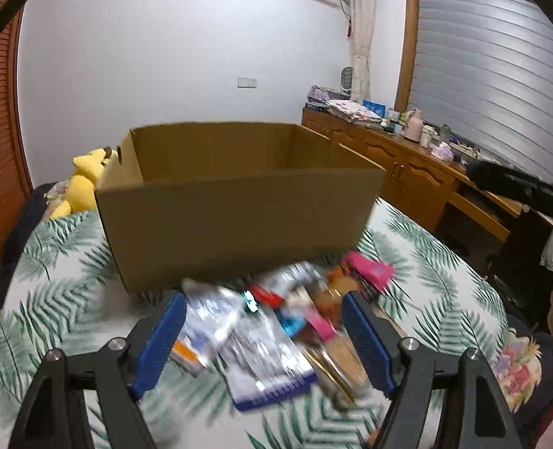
<question>Looking at this photo, what's the depth of pixel <350, 421>? Use a full sentence.</question>
<answer>From the look of it, pixel <350, 421> is 142 mm from the camera.</answer>
<question>Along the camera's optical axis, how much farther is pixel <301, 27> than pixel <367, 264>? Use a full sentence.</question>
<answer>The distance from the camera to pixel <301, 27> exceeds that to pixel <367, 264> by 1410 mm.</answer>
<question>What's the 3D distance pixel <365, 105> to pixel <326, 165>? Use a full sentence.</question>
<answer>The 3D distance between pixel <365, 105> and pixel <326, 165> comes to 1875 mm.</answer>
<question>Please tell me whether pixel <326, 165> or pixel <365, 105> is farther from the camera. Use a full sentence.</question>
<answer>Checking pixel <326, 165> against pixel <365, 105>, the farther from the camera turns out to be pixel <365, 105>.</answer>
<question>Distance of pixel <350, 421> relative to pixel <226, 355>? Use a full sentence.</question>
<answer>distance from pixel <226, 355> to pixel <350, 421> is roughly 119 mm</answer>
